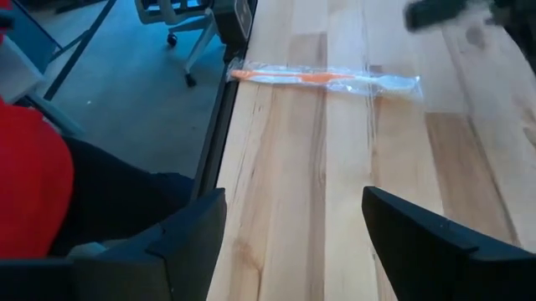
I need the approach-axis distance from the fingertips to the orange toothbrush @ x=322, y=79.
roughly 184 mm

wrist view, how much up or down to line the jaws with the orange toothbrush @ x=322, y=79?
up 27 mm

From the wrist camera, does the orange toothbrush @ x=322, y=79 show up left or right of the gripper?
right

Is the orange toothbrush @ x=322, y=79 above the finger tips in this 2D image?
yes

